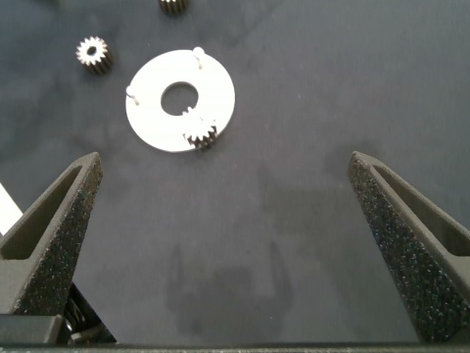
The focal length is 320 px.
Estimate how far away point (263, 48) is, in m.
0.41
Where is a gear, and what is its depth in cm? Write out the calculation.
Location: (94, 54)
Opposite edges: (82, 42), (109, 68)
Size in pixels = √((109 - 82)² + (68 - 42)²) = 37 px
Physical size ≈ 4.7 cm
Depth = focal length × physical size / size in pixels = 320 × 4.7 / 37 = 40.6 cm
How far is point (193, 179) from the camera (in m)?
0.38
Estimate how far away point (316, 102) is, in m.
0.38
